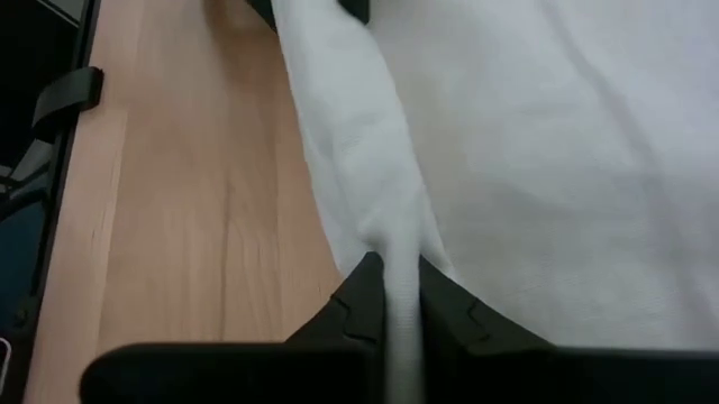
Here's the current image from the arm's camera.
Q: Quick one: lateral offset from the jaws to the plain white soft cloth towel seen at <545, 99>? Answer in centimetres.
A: Right 4.4 cm
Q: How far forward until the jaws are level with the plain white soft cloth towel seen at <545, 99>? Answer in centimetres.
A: Approximately 1.7 cm
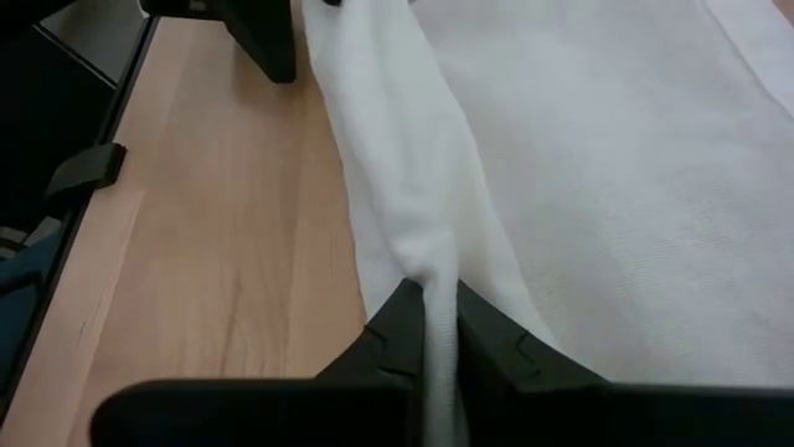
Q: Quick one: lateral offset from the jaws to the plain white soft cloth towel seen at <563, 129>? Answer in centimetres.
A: Right 3.7 cm
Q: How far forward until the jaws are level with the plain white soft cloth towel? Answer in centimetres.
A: Approximately 2.3 cm
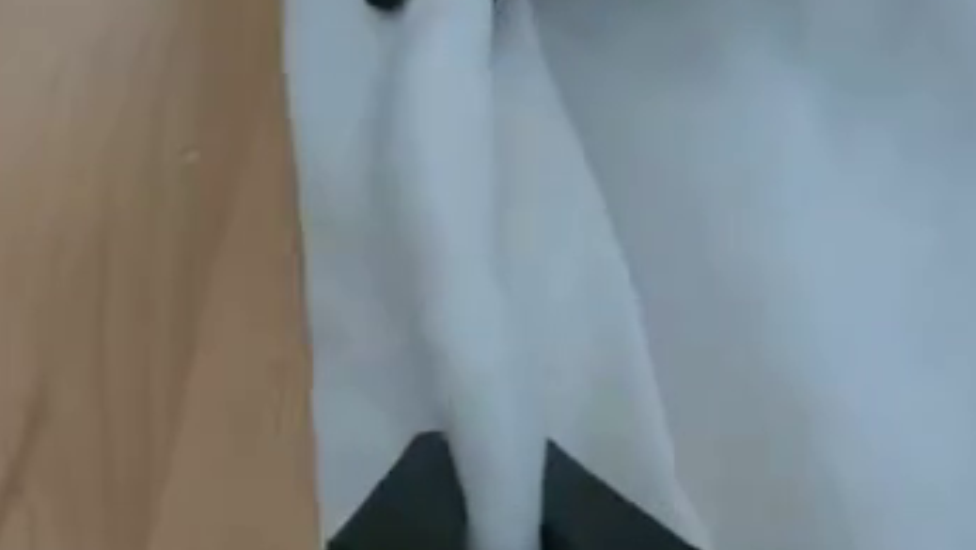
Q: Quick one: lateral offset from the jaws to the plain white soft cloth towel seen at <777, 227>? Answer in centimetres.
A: Right 4.3 cm
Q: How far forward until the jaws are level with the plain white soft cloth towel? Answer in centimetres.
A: Approximately 3.4 cm
